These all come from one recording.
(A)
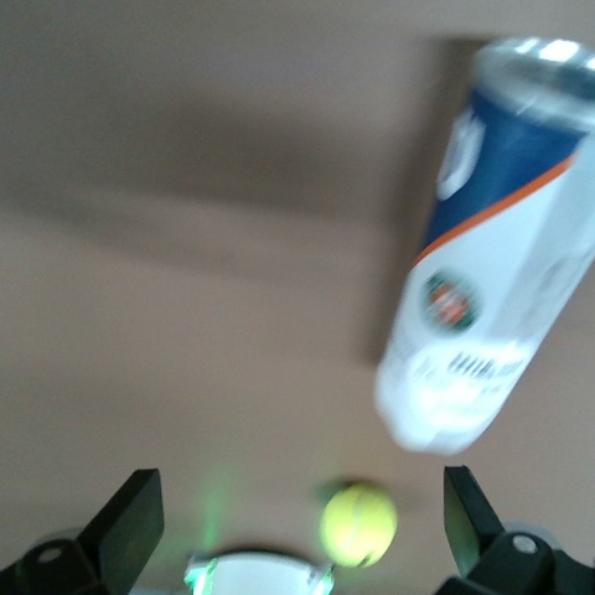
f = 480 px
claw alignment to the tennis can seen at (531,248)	Right: 3.3 inches / up: 3.0 inches
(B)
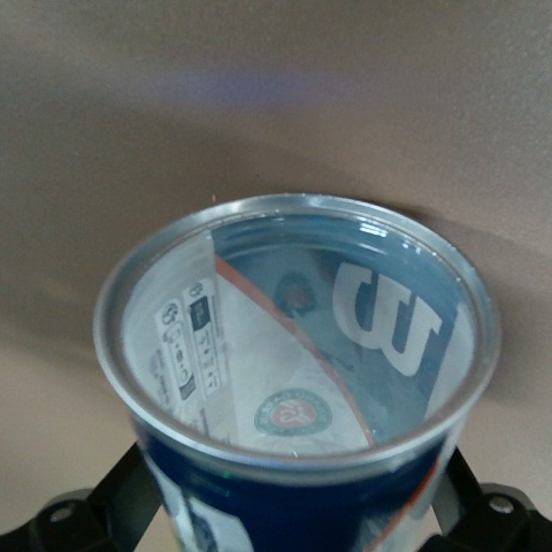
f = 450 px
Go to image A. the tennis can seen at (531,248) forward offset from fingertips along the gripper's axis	1.0 inches
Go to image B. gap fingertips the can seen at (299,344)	1.7 inches
